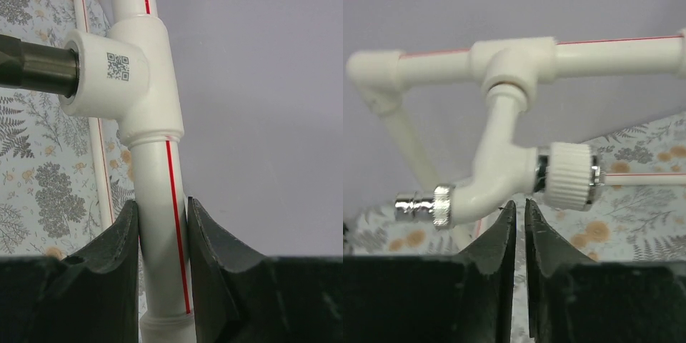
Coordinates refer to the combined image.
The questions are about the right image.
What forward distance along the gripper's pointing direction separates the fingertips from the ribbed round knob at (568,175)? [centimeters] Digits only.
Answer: 1.0
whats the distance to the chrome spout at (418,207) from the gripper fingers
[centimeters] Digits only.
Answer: 5.2
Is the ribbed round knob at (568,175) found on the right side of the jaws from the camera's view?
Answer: yes
